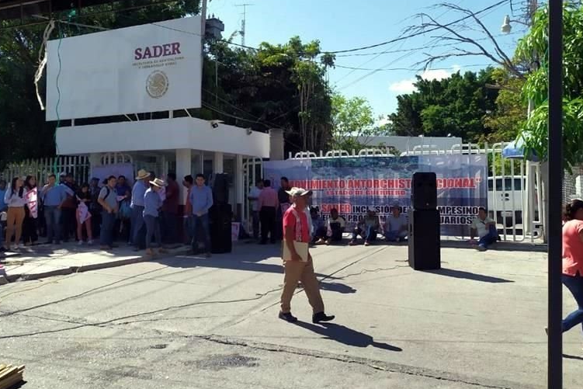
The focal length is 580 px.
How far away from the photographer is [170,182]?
14.5m

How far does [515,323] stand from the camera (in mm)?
7439

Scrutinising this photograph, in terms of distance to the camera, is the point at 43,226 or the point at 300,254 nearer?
the point at 300,254

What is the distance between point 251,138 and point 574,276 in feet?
39.5

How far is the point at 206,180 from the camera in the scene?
16.6 meters

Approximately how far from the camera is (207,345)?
20.5 ft

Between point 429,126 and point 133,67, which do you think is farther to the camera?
point 429,126

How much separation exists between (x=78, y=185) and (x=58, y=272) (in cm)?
619

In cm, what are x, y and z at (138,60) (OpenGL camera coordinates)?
(-397, 346, -1497)

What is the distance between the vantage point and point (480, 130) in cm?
4776

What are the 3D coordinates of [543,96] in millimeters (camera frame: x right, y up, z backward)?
(2514, 976, -5969)

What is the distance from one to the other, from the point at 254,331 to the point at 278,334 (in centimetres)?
29

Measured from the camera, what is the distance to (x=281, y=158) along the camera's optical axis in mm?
18532

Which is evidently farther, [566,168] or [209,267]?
[209,267]

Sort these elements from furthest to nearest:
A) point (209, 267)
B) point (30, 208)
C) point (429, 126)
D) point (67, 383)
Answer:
point (429, 126)
point (30, 208)
point (209, 267)
point (67, 383)

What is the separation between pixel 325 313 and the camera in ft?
25.5

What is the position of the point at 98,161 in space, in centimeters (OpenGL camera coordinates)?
(-547, 93, -1631)

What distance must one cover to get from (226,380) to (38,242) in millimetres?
11110

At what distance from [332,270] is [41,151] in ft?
41.5

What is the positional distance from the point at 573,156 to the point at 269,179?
1254 cm

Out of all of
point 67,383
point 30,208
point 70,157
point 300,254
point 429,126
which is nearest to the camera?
point 67,383

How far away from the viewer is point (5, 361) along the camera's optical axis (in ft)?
18.4

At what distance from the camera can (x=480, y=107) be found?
49.5 m
